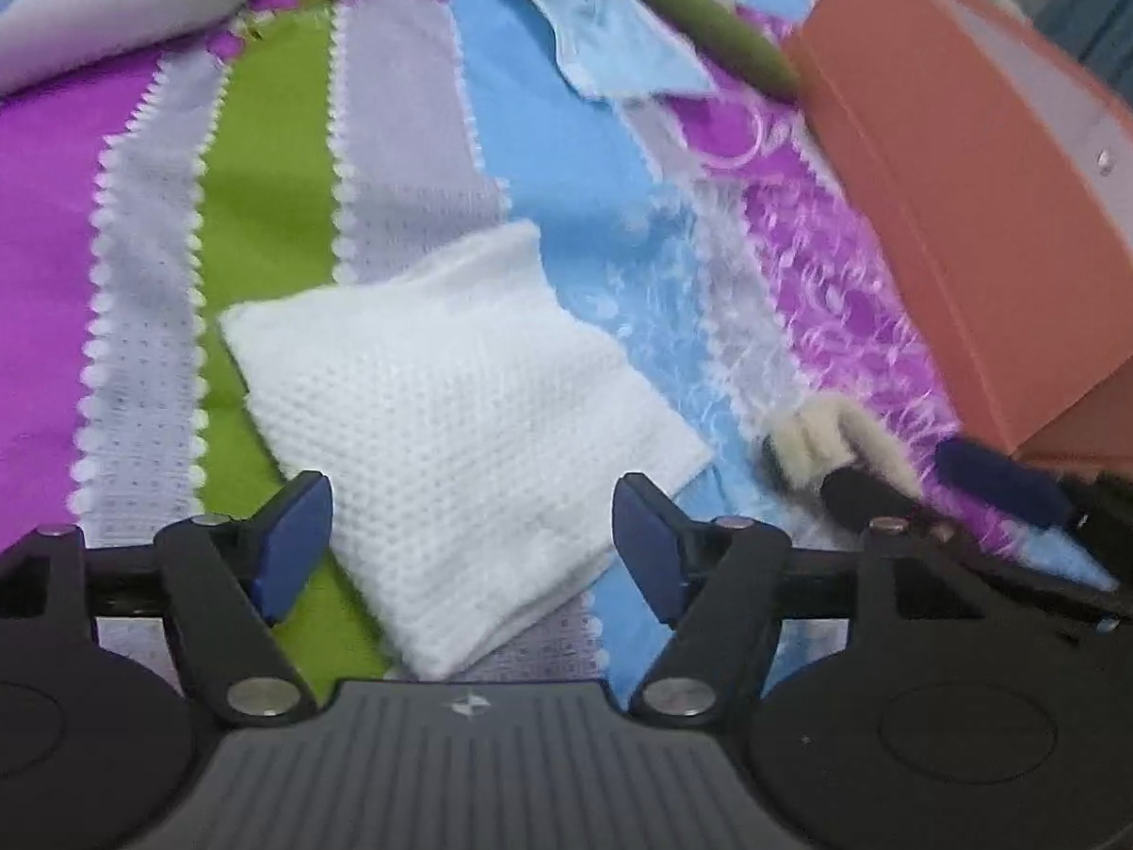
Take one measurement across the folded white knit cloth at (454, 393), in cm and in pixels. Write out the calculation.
True size ≈ 11.2 cm
Opposite edges: (386, 281), (576, 594)
Size in the image = sqrt((576 - 386)^2 + (594 - 281)^2) = 366 px
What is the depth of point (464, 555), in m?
0.176
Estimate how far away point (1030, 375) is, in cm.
21.6
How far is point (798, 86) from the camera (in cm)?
37.9
